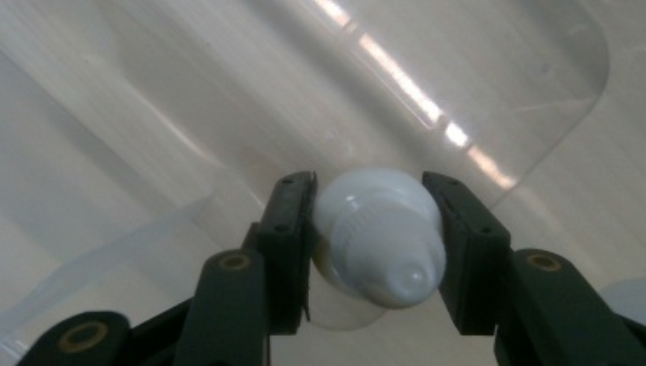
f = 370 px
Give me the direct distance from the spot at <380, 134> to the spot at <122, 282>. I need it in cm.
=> roughly 13.4 cm
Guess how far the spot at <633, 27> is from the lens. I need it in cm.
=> roughly 14.3 cm
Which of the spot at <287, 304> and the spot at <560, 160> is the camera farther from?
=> the spot at <560, 160>
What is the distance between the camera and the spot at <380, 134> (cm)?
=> roughly 15.4 cm
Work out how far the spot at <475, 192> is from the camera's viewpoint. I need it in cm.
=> roughly 15.6 cm
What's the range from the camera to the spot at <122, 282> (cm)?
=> roughly 17.0 cm
